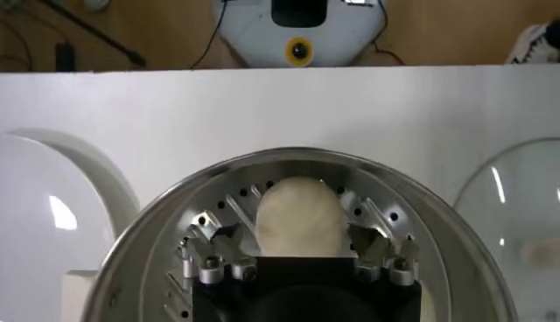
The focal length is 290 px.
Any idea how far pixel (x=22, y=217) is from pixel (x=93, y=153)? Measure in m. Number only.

0.132

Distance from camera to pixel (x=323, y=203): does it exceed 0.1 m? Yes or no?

yes

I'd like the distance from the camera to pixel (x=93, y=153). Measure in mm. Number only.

401

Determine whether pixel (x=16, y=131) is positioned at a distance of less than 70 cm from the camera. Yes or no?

yes

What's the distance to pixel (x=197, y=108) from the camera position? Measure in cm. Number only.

40.0

